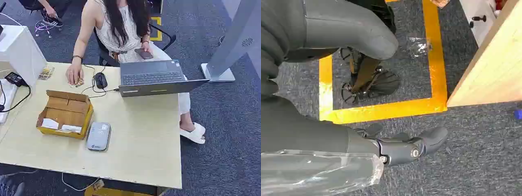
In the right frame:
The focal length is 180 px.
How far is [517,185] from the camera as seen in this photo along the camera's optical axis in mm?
580

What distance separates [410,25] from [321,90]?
0.476m

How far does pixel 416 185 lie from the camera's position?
629 millimetres

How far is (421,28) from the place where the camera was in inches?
29.53

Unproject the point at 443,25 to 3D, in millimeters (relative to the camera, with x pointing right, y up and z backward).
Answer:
(223, 306, -737)

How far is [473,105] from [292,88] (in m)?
0.763

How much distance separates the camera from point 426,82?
70.1 cm

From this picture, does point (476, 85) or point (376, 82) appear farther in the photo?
point (376, 82)

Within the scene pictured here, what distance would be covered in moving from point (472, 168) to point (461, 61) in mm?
407

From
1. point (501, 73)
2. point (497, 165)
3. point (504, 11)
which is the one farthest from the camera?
point (497, 165)

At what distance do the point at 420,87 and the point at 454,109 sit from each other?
0.506ft

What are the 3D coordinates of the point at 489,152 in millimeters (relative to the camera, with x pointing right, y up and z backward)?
(353, -195, -614)

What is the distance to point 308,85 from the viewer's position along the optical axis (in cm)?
78.5

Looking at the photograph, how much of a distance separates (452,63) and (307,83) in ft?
2.044

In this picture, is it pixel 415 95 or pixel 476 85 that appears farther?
pixel 415 95

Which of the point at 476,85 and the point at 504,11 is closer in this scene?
the point at 504,11

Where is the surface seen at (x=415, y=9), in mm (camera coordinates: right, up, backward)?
(106, 390, -773)

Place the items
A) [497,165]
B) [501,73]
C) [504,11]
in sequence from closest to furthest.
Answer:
[504,11]
[501,73]
[497,165]

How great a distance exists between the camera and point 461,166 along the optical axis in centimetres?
61.8

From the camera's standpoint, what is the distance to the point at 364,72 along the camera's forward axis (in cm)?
49.5

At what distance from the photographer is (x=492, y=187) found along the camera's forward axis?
0.590 meters

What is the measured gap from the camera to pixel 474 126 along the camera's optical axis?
638 millimetres

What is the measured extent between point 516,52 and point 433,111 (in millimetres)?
451
